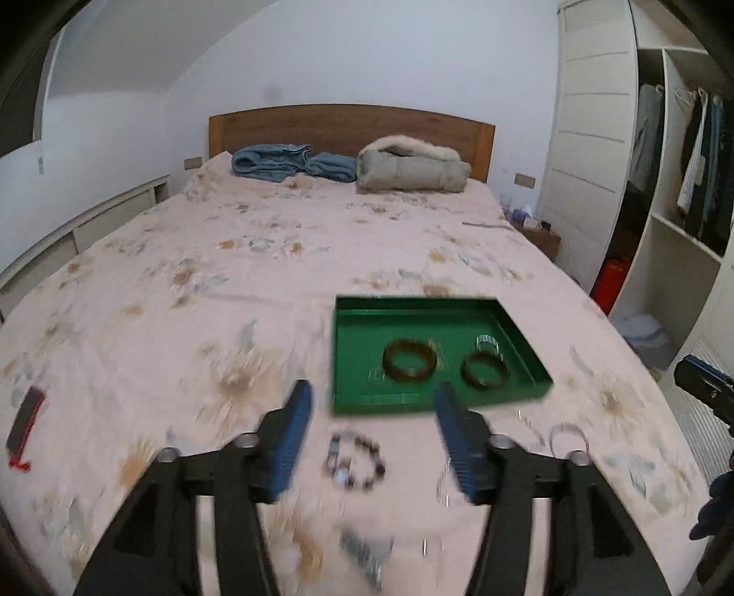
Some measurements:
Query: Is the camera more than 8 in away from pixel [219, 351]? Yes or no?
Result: Yes.
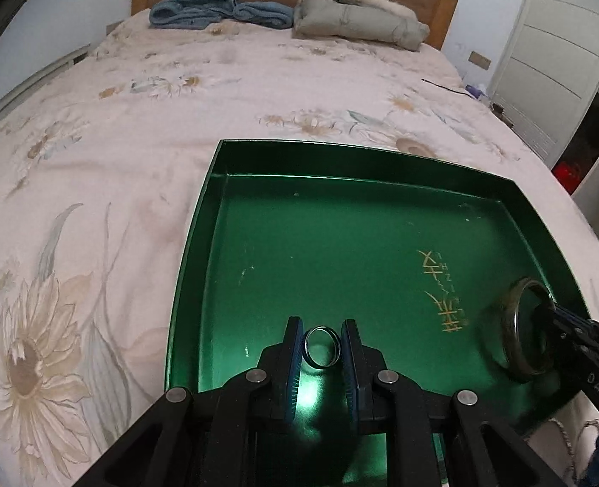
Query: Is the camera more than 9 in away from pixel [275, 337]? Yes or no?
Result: No.
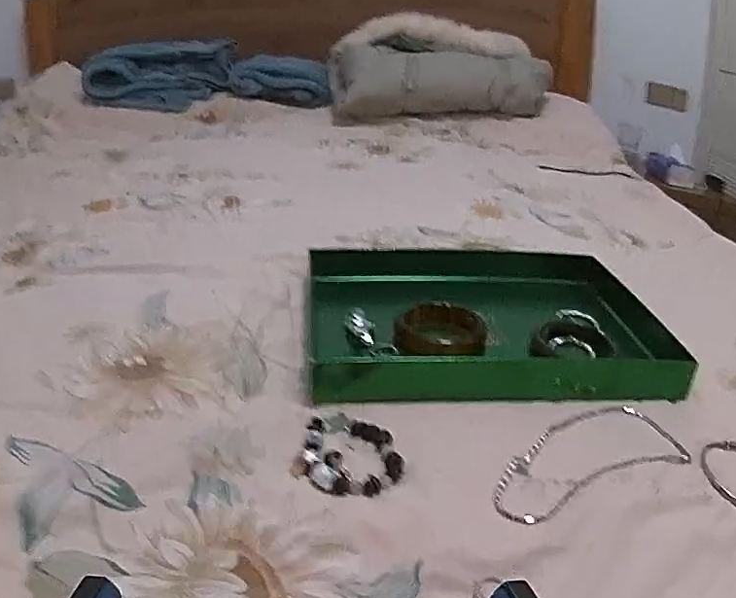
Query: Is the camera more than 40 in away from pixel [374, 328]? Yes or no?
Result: No.
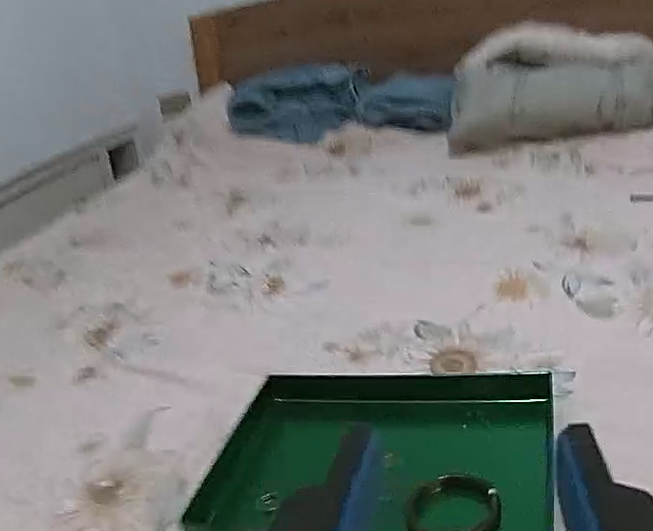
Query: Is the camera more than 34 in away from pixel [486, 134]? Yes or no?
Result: Yes.
